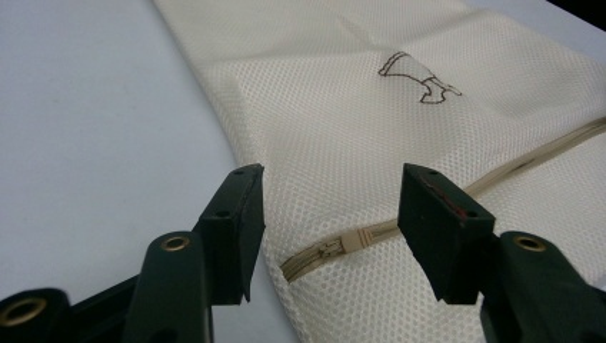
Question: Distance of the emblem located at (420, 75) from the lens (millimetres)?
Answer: It's roughly 285 mm from the lens.

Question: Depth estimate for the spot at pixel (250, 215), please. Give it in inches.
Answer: I'd say 3.4 in.

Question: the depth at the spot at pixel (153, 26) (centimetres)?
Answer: Its depth is about 29.3 cm.

